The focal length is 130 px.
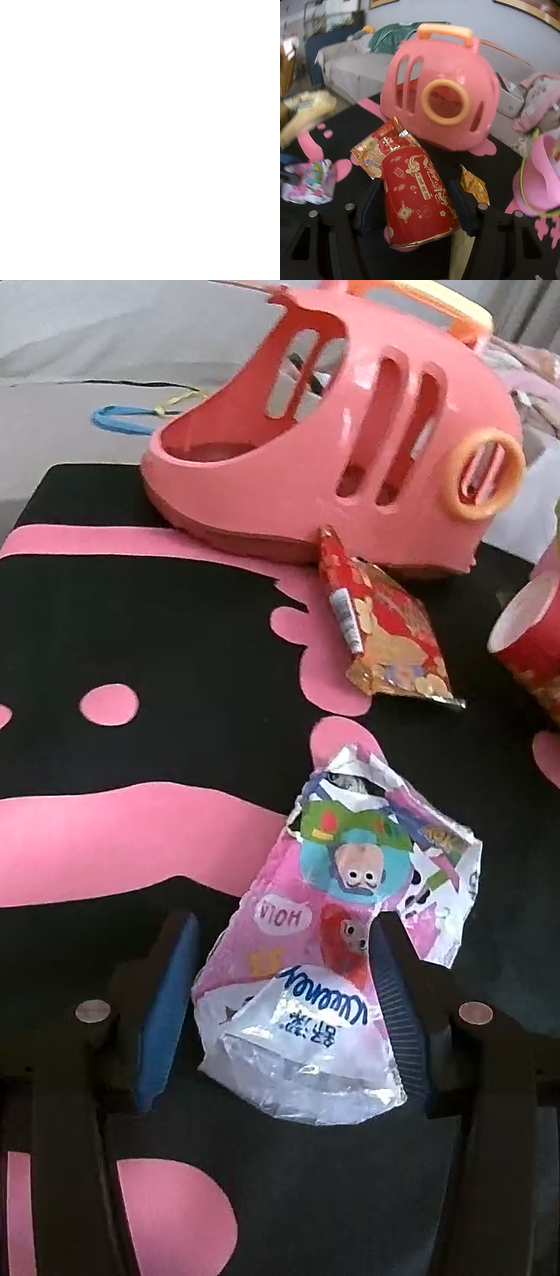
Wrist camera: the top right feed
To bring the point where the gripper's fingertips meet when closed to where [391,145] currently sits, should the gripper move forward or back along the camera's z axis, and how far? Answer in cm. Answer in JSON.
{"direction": "forward", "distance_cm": 5.3}

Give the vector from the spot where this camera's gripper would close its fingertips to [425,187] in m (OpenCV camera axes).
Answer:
(0.008, -0.006, -0.030)

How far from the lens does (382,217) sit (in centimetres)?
13.0

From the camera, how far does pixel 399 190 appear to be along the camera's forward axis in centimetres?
9.7

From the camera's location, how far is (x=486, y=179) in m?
0.18

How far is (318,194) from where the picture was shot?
123 mm

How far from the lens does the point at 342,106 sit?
3.768ft

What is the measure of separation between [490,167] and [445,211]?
0.14m

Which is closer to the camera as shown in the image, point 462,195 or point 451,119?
point 462,195

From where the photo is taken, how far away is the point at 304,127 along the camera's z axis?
8.04 inches

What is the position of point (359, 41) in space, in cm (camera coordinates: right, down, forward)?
(-85.0, -145.2, 138.2)

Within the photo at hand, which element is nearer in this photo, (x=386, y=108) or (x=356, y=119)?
(x=386, y=108)

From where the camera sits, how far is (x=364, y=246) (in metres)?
0.10

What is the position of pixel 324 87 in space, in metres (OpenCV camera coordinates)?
(-1.317, -0.764, 1.387)

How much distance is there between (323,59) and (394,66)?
1803 millimetres

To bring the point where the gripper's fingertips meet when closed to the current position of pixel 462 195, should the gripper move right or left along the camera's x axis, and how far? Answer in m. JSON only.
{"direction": "right", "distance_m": 0.034}

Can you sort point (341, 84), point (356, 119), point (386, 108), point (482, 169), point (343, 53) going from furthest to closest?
point (343, 53), point (341, 84), point (356, 119), point (386, 108), point (482, 169)

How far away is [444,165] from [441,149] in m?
0.03

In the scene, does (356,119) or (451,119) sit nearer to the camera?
(451,119)

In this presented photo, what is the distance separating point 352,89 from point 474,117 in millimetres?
1039

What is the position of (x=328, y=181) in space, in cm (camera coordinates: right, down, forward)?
(-12.6, 5.6, 14.3)

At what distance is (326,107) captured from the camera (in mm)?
265

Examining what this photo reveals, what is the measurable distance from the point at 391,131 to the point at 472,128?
0.380 feet

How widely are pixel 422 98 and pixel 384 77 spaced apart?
0.65 metres

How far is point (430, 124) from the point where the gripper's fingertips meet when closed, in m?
0.08

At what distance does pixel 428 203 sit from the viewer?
0.09m

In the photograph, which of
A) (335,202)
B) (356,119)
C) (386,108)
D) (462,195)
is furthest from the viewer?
(356,119)
